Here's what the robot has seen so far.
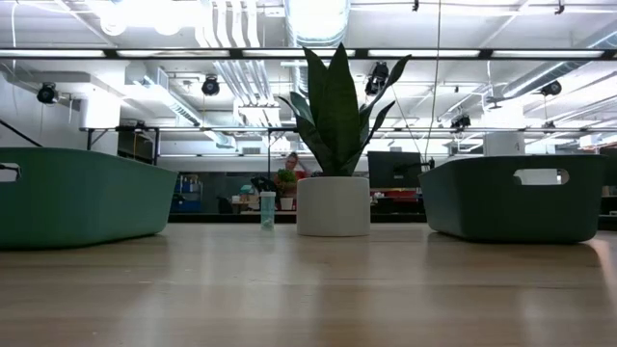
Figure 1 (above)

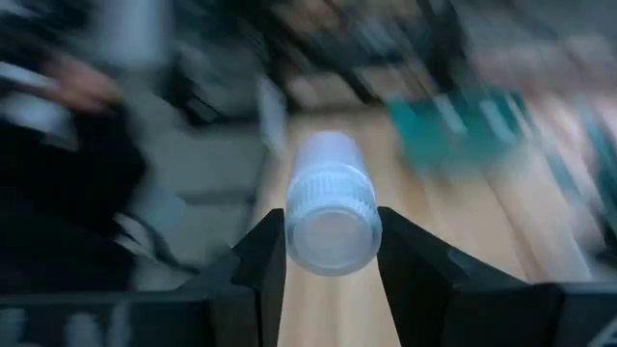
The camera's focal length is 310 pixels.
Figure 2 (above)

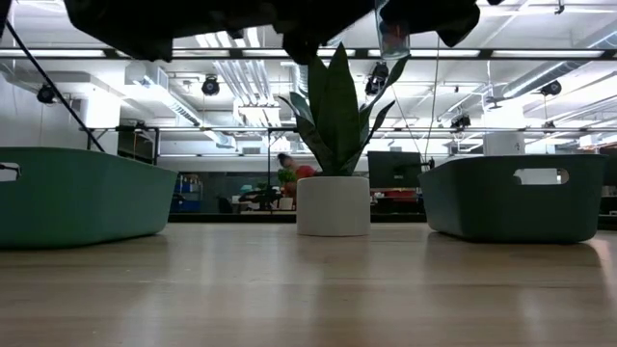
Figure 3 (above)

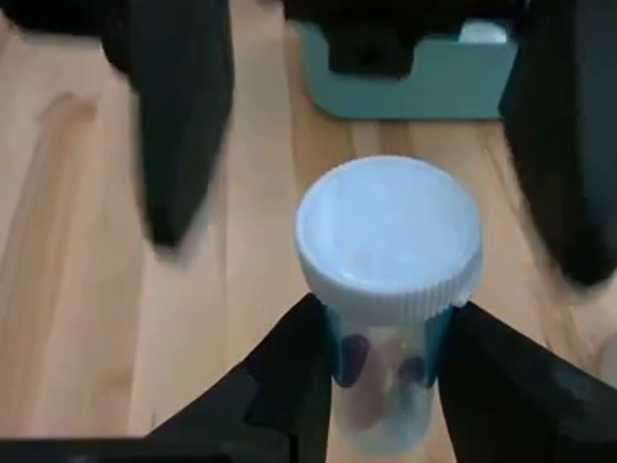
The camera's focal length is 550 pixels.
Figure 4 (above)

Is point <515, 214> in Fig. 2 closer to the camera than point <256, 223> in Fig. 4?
No.

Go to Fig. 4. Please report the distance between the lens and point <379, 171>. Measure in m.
0.082 meters.

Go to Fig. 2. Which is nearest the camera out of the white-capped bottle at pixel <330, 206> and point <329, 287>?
The white-capped bottle at pixel <330, 206>.

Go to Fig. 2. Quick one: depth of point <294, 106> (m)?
0.756 meters.

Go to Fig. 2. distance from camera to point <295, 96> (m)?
0.789 meters.

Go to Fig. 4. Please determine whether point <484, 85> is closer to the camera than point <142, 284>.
No.

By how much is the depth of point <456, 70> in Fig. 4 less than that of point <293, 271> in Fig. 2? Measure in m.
0.077 meters.

